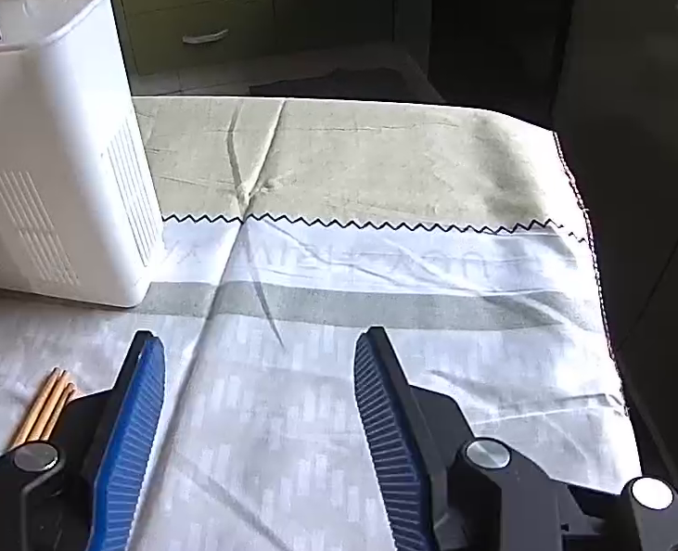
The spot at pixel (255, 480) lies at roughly 22.9 cm from the camera.
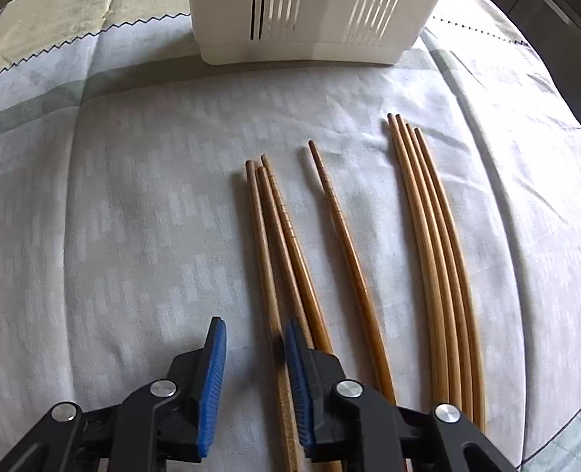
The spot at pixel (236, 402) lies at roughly 12.2 cm from the camera.
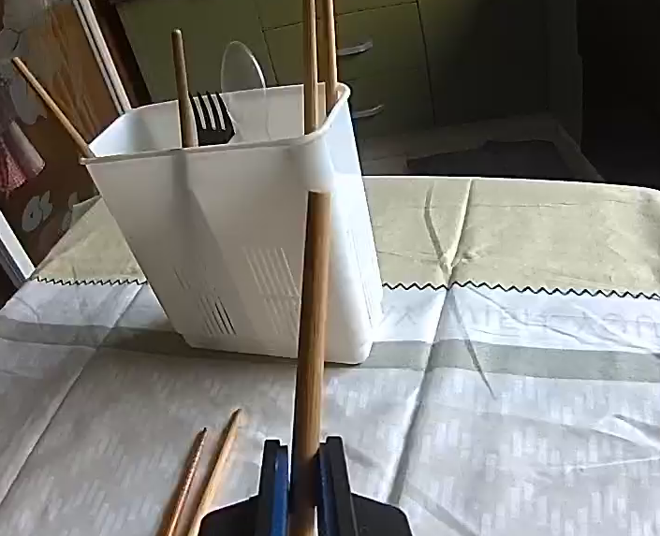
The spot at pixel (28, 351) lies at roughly 42.5 cm from the camera.
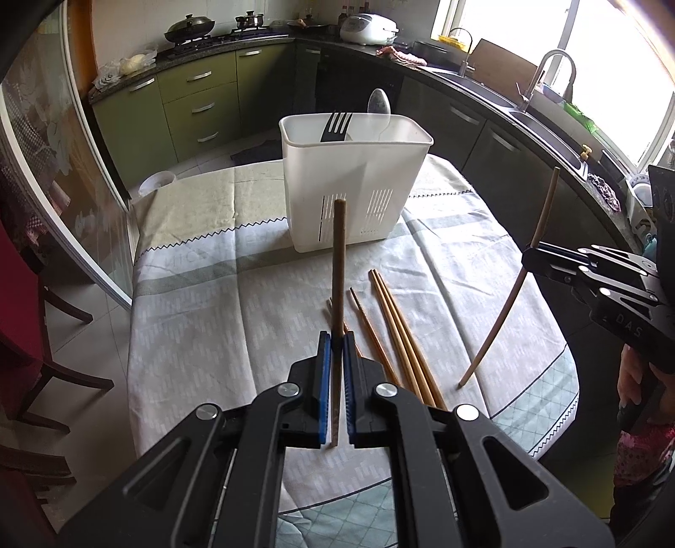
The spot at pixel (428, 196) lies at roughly 41.6 cm from the camera.
